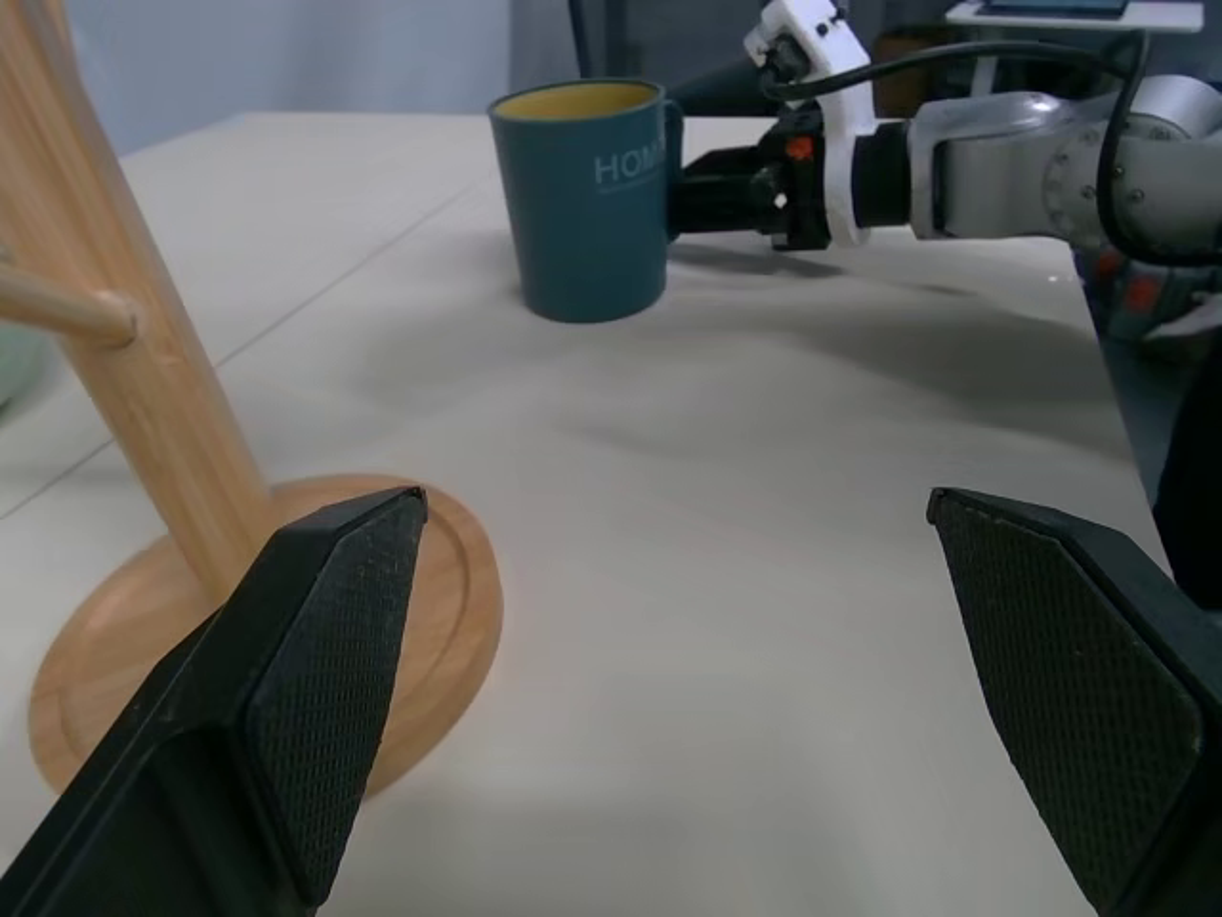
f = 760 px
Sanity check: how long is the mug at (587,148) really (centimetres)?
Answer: I'd guess 11.9 centimetres.
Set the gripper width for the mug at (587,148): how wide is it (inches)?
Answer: About 3.0 inches.
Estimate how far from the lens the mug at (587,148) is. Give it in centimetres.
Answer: Around 31.2 centimetres.
